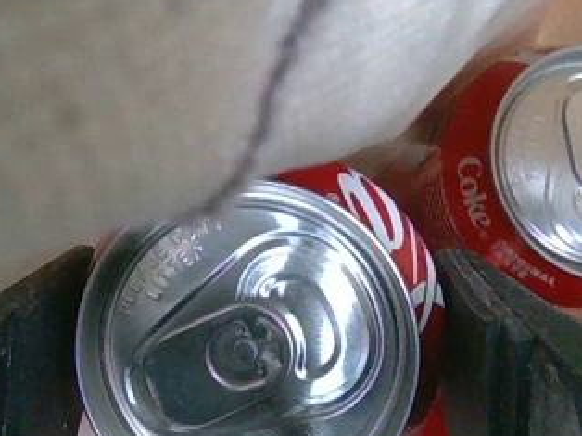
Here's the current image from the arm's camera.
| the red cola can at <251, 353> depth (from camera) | 116 millimetres |
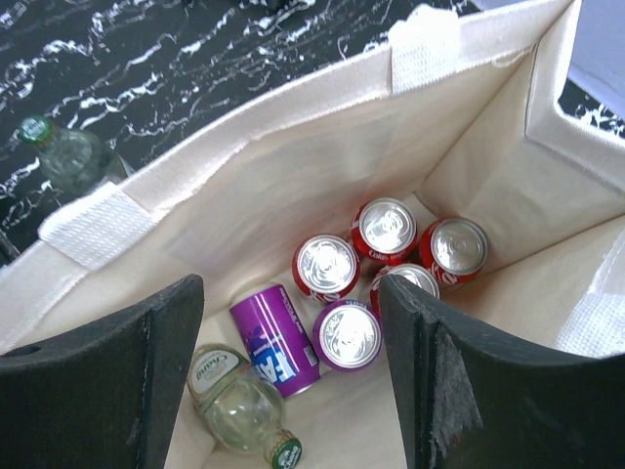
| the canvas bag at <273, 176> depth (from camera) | 256 millimetres |
